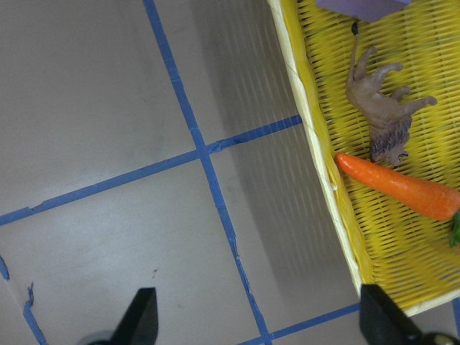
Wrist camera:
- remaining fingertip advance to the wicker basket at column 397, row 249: 8.2 in
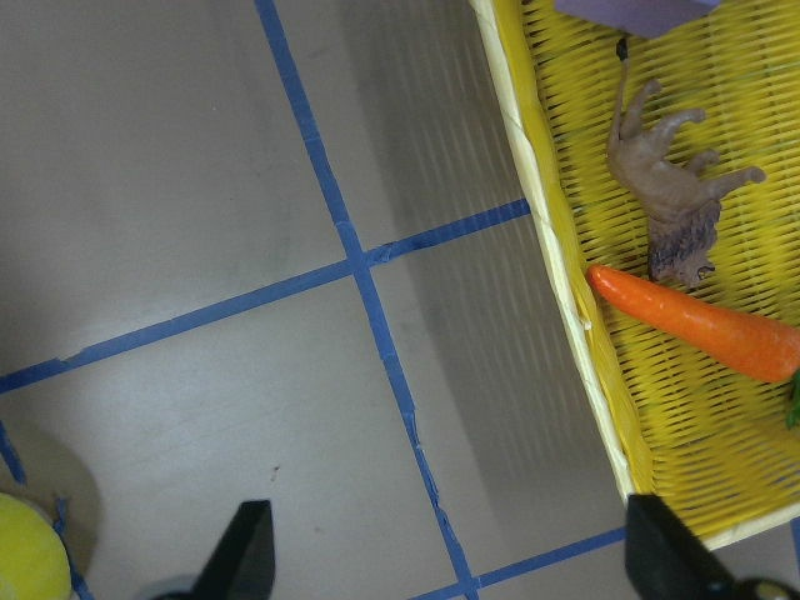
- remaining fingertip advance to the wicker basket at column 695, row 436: 8.1 in
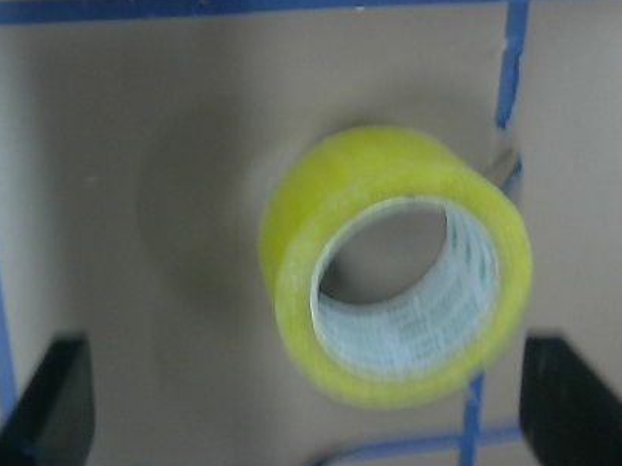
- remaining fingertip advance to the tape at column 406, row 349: 6.2 in
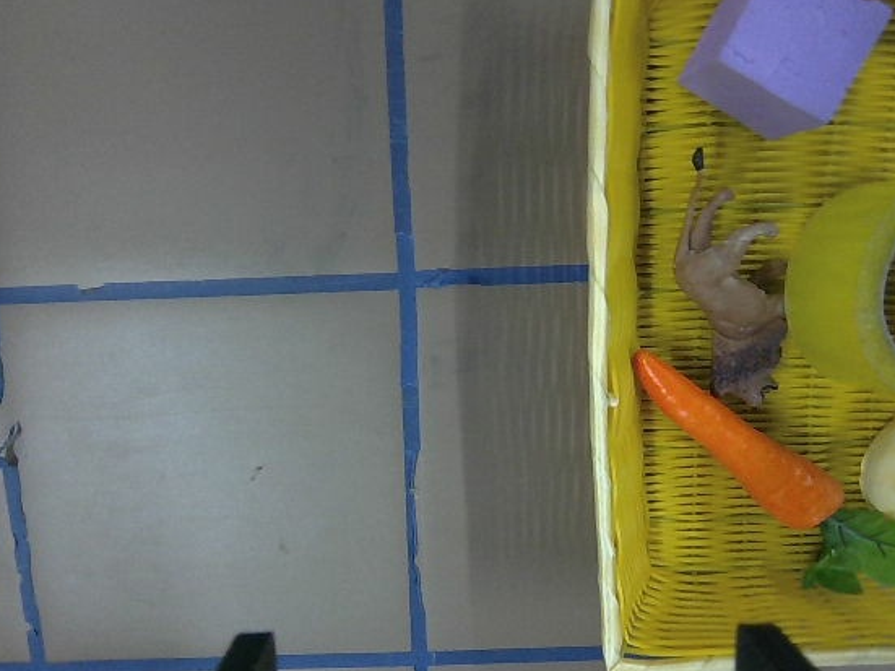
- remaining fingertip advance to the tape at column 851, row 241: 8.1 in
